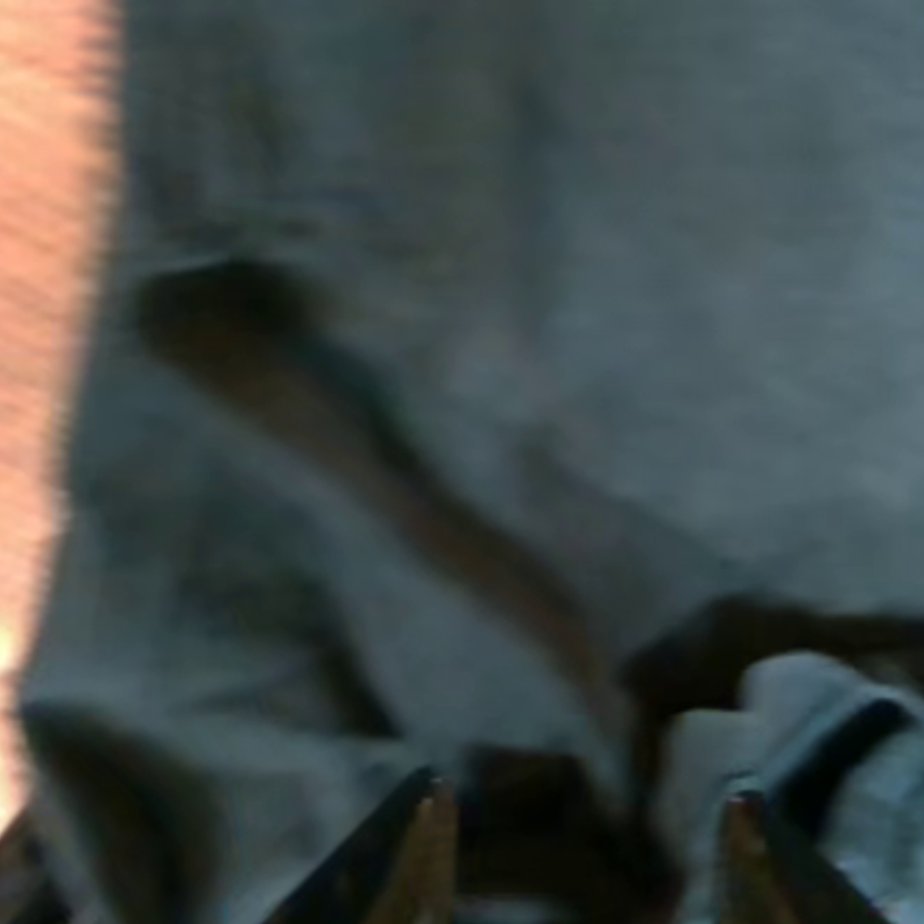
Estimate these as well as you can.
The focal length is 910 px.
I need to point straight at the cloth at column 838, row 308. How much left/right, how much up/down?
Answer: In the wrist camera view, aligning the jaws with the cloth at column 838, row 308 takes a move of 4.0 cm right and 3.7 cm up.
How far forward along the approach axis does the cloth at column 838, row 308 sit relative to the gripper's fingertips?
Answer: The along-axis distance from the fingertips to the cloth at column 838, row 308 works out to 7.3 cm.
